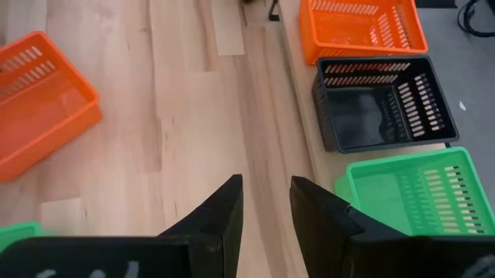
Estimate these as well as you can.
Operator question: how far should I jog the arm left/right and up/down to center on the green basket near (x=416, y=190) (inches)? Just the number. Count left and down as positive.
-8.2, 4.6
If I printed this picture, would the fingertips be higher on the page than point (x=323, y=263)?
yes
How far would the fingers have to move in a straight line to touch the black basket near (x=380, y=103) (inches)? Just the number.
12.1
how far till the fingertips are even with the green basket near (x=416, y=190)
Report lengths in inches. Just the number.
7.2
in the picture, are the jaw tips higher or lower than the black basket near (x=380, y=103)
lower
